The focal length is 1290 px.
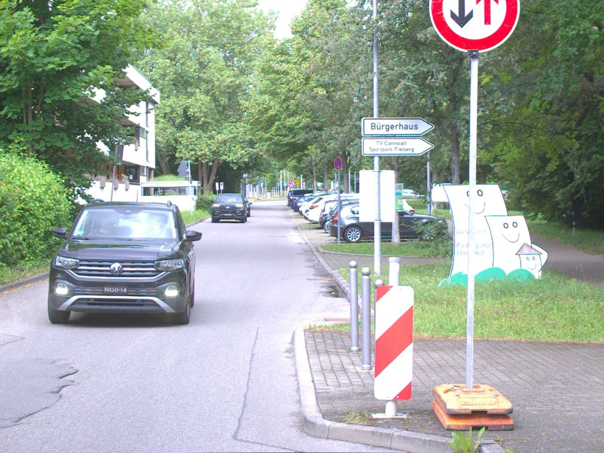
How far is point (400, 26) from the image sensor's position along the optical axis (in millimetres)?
24446

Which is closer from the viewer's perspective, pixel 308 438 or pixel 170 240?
pixel 308 438

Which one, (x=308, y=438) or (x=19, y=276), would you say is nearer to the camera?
(x=308, y=438)

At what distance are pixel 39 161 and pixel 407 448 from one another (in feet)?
71.5

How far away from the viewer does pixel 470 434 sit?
7944mm

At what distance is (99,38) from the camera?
30092 millimetres

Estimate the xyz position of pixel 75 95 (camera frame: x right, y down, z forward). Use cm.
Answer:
(-533, -305, 3033)

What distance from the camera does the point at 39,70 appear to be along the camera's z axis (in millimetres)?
29495

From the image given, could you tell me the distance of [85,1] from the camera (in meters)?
31.0

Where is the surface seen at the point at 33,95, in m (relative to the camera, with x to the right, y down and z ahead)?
(-6.46, -3.14, 31.11)

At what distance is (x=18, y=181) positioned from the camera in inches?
993

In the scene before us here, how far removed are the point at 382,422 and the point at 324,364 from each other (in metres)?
3.62

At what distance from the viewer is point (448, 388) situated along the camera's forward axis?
35.1ft

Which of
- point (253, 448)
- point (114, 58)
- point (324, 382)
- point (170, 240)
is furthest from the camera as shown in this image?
point (114, 58)

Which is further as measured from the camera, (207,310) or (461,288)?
(461,288)

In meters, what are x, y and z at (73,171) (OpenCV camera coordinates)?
(-5.75, -1.37, 32.41)

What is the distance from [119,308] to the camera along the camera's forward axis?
52.6ft

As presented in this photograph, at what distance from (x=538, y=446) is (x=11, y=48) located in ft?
89.4

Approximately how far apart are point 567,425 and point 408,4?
16589 mm

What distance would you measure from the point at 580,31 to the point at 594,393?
45.5ft

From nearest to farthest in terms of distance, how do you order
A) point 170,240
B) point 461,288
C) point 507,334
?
point 507,334, point 170,240, point 461,288

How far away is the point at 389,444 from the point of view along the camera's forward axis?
26.5 feet

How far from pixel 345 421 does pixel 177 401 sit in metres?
2.04
